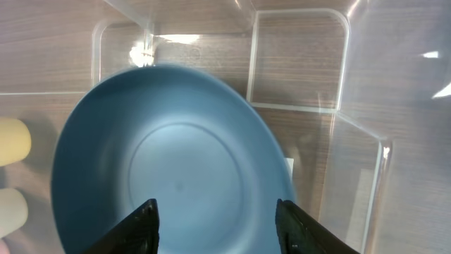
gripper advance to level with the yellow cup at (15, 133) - 0.182 metres
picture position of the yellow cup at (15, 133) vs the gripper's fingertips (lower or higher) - higher
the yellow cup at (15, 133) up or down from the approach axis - down
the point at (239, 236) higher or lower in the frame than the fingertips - lower
